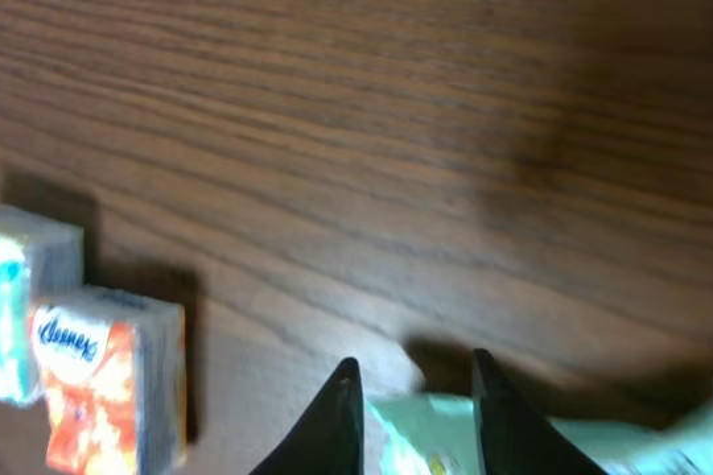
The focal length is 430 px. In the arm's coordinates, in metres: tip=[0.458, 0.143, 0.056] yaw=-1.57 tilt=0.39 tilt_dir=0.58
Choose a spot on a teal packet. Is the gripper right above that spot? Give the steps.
Teal packet: pixel (428, 420)
Spot straight below the gripper: (443, 315)
Offset right in the image: about -0.001 m
Offset up in the image: about -0.030 m
Image right, in the arm's axes = (cos(yaw), sin(yaw)) = (cos(-1.57), sin(-1.57)) = (0.001, -1.000)
Image up, in the arm's axes = (-sin(yaw), cos(yaw)) = (1.000, 0.001)
Move = offset right * image right + offset up * image up = -0.001 * (0.001, -1.000) + (-0.030) * (1.000, 0.001) = (-0.030, 0.001) m
New position = tip + move = (0.458, 0.143) + (-0.030, 0.001) = (0.428, 0.144) m
Length of the move = sqrt((-0.030)^2 + 0.001^2) = 0.030 m
Lined up (within 0.02 m)? 0.030 >= 0.02, so no
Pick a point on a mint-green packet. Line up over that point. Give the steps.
Mint-green packet: pixel (34, 268)
Spot straight below the gripper: (443, 315)
Offset right in the image: about -0.153 m
Offset up in the image: about 0.013 m
Image right, in the arm's axes = (cos(yaw), sin(yaw)) = (cos(-1.57), sin(-1.57)) = (0.001, -1.000)
Image up, in the arm's axes = (-sin(yaw), cos(yaw)) = (1.000, 0.001)
Move = offset right * image right + offset up * image up = -0.153 * (0.001, -1.000) + 0.013 * (1.000, 0.001) = (0.013, 0.153) m
New position = tip + move = (0.458, 0.143) + (0.013, 0.153) = (0.471, 0.296) m
Length of the move = sqrt(0.013^2 + 0.153^2) = 0.154 m
Lined up before the move (within 0.02 m)? 0.154 >= 0.02, so no
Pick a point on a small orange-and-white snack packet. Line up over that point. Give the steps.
Small orange-and-white snack packet: pixel (108, 342)
Spot straight below the gripper: (443, 315)
Offset right in the image: about -0.115 m
Offset up in the image: about -0.010 m
Image right, in the arm's axes = (cos(yaw), sin(yaw)) = (cos(-1.57), sin(-1.57)) = (0.001, -1.000)
Image up, in the arm's axes = (-sin(yaw), cos(yaw)) = (1.000, 0.001)
Move = offset right * image right + offset up * image up = -0.115 * (0.001, -1.000) + (-0.010) * (1.000, 0.001) = (-0.010, 0.115) m
New position = tip + move = (0.458, 0.143) + (-0.010, 0.115) = (0.448, 0.258) m
Length of the move = sqrt((-0.010)^2 + 0.115^2) = 0.115 m
Lined up before the move (within 0.02 m)? 0.115 >= 0.02, so no
